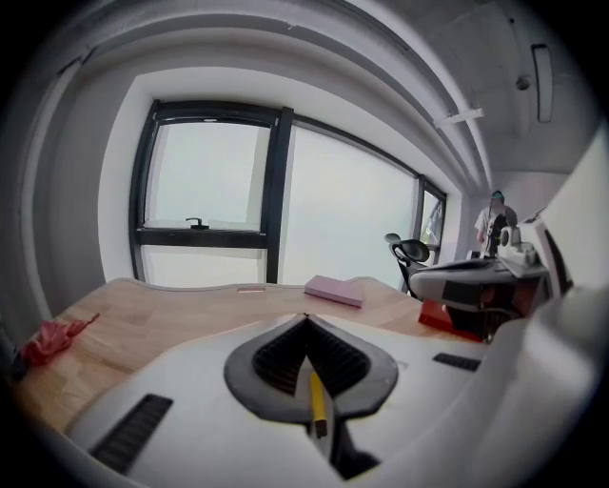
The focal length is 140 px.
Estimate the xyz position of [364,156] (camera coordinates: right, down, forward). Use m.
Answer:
(0.548, -0.780, 1.113)

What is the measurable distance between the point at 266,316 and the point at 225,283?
64.4 cm

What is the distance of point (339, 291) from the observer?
561 millimetres

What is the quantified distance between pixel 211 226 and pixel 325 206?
31.97 inches

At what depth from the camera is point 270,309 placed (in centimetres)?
45.1

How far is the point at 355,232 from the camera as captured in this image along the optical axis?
1.204 meters

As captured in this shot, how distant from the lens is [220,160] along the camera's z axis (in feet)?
2.476

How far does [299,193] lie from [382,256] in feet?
3.468

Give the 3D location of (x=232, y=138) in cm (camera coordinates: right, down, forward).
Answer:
(-45.2, -67.4, 74.3)

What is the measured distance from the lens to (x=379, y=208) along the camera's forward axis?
49.79 inches

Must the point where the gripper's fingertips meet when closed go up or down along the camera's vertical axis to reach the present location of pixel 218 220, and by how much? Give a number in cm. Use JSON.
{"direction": "up", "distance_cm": 20.3}

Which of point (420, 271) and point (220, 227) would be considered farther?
point (220, 227)

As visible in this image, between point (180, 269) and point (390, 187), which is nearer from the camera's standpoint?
point (180, 269)

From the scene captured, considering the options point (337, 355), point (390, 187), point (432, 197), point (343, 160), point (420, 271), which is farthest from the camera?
point (432, 197)

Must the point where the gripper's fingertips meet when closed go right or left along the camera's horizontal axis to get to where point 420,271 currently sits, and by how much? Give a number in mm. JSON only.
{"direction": "right", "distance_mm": 122}

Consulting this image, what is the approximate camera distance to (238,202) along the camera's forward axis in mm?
852

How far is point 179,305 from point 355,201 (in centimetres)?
129.0

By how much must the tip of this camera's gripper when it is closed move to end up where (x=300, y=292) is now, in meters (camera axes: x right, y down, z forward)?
(-0.022, 0.151, 0.482)

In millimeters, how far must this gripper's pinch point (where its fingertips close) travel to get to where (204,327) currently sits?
384

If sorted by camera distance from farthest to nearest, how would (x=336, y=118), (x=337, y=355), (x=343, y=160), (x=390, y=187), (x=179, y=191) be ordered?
(x=390, y=187)
(x=343, y=160)
(x=336, y=118)
(x=179, y=191)
(x=337, y=355)

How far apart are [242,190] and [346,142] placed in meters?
0.916

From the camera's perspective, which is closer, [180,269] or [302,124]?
[180,269]

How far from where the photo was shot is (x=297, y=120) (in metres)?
0.818

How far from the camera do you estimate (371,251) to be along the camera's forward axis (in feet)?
4.309

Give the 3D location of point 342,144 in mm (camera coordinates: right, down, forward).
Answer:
(316, -816, 1019)

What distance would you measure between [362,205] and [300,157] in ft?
2.142

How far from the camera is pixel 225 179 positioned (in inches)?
31.33
